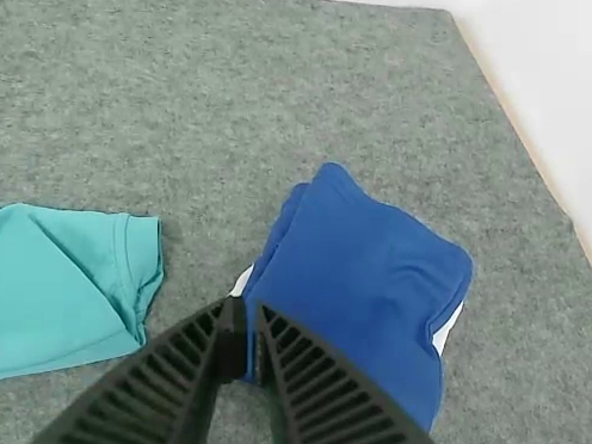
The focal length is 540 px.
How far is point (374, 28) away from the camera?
598mm

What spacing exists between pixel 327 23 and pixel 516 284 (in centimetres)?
32.7

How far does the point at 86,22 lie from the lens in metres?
0.48

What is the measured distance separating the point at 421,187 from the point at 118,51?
29.6 centimetres

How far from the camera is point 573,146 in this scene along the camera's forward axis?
0.53 m

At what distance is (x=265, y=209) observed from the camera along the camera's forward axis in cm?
43.3

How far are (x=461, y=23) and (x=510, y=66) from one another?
0.09 meters

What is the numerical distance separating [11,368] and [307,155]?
0.918 feet

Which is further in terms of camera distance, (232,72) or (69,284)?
(232,72)

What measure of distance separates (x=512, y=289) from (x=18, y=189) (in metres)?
0.40

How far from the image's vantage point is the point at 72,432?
0.276ft

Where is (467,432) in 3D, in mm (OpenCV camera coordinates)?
(122, 151, 388)

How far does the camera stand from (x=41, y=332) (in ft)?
1.06

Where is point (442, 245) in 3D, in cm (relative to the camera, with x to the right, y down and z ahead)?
(11.0, 1.8, 41.0)

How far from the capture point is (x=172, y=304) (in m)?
0.37

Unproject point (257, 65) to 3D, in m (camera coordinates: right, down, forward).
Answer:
(-0.037, -0.150, 0.514)

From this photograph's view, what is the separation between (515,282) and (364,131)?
190 millimetres

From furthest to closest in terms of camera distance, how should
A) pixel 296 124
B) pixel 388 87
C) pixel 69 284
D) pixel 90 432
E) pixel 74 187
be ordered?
pixel 388 87 → pixel 296 124 → pixel 74 187 → pixel 69 284 → pixel 90 432

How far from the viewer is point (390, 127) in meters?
0.52

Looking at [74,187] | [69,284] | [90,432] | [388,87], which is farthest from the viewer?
[388,87]

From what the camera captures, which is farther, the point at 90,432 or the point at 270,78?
the point at 270,78

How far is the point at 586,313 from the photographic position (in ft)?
1.57

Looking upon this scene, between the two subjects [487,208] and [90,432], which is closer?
[90,432]
